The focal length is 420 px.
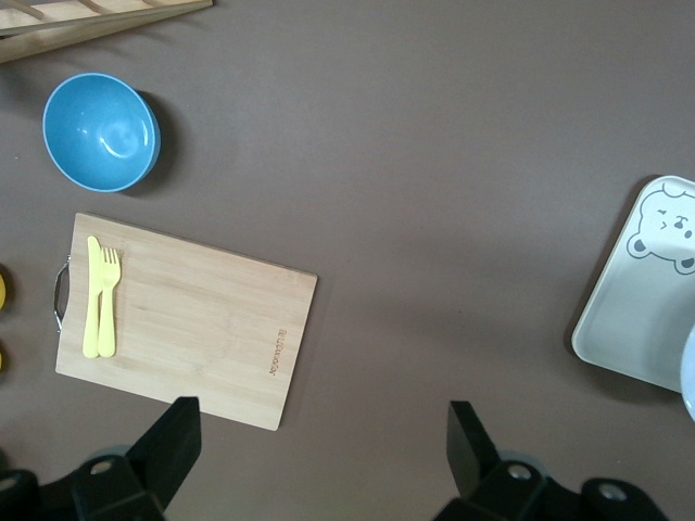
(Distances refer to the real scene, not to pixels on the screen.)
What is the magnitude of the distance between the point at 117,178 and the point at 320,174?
256 millimetres

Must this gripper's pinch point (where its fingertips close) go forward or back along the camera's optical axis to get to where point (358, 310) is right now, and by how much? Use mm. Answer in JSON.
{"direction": "forward", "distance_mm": 417}

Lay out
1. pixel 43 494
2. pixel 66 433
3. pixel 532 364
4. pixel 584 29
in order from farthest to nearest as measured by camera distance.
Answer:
pixel 66 433, pixel 532 364, pixel 584 29, pixel 43 494

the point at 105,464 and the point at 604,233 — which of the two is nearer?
the point at 105,464

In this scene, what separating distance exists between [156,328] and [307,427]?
0.844 ft

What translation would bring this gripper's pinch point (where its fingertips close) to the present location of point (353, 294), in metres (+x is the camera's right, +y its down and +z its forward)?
(0.014, -0.022, 0.413)

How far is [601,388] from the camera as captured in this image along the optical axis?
0.59 meters

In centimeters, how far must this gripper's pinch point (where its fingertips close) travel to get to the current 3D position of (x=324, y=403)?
46.6

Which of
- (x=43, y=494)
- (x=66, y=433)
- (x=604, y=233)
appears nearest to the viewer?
(x=43, y=494)

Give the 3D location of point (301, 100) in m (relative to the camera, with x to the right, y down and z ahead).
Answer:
(-0.063, -0.208, 0.531)

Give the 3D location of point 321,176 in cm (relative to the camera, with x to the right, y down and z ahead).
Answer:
(-3.8, -11.5, 54.8)

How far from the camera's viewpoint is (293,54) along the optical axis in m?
0.52

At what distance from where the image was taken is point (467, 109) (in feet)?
1.73

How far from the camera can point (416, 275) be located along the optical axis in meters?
0.57

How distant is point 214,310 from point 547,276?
0.45 m

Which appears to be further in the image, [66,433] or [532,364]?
[66,433]

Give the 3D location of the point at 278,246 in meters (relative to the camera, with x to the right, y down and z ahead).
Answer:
(-0.097, -0.024, 0.566)

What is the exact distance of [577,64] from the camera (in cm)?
51.5

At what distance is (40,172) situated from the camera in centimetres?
55.6

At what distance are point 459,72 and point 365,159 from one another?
15.7cm

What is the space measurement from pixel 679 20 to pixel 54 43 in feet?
2.49

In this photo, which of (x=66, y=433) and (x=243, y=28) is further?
(x=66, y=433)

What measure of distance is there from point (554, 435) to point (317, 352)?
0.37 m

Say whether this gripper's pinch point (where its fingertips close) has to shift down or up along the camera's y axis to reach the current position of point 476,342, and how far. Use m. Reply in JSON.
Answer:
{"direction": "down", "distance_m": 0.046}

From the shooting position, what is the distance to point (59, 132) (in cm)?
50.4

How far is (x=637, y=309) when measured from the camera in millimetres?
565

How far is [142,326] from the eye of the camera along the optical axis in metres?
0.58
